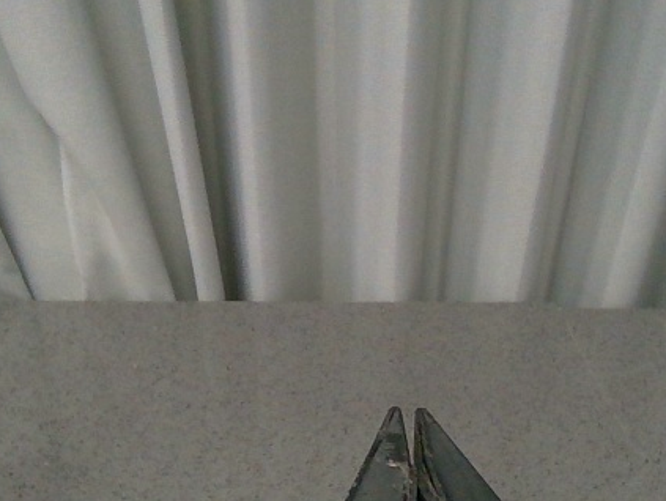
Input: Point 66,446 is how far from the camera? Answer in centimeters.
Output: The depth is 48.4 centimeters.
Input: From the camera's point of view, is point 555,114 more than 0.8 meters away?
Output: No
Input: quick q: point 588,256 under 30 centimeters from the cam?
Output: No
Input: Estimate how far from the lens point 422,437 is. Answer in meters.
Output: Maybe 0.090 meters.
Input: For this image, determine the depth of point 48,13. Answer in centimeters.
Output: Looks like 51.2 centimeters.
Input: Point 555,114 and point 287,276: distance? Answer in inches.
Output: It comes to 12.5 inches.
